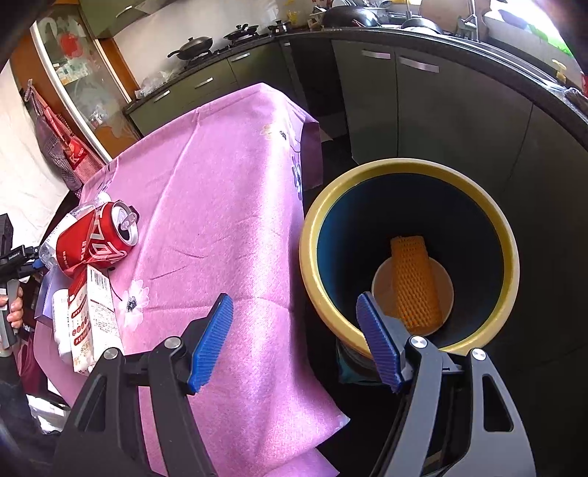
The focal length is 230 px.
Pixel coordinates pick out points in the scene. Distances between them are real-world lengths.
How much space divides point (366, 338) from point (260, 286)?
0.266 ft

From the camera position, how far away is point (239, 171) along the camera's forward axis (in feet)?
0.765

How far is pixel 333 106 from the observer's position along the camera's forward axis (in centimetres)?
102.0

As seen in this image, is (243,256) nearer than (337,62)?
Yes

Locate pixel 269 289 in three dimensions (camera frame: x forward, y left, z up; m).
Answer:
(0.156, 0.015, -0.033)

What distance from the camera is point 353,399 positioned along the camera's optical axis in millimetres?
507

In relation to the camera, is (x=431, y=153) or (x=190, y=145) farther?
(x=431, y=153)

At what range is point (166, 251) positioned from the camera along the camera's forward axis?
7.74 inches

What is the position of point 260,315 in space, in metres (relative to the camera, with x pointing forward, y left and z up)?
(0.140, 0.021, -0.047)

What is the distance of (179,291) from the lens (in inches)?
6.51

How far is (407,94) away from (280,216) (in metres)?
0.572

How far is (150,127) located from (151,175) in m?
1.592

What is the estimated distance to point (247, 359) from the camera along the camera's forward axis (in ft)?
0.404

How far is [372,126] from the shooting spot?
0.759 m

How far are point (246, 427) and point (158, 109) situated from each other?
6.285 ft

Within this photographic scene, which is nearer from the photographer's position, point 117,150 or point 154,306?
point 154,306

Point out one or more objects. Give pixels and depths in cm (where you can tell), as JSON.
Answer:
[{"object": "red can", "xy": [96, 242]}, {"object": "white packet", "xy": [92, 312]}, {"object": "yellow-rimmed bin", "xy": [408, 173], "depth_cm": 24.2}]

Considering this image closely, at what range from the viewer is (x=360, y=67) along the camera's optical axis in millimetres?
585
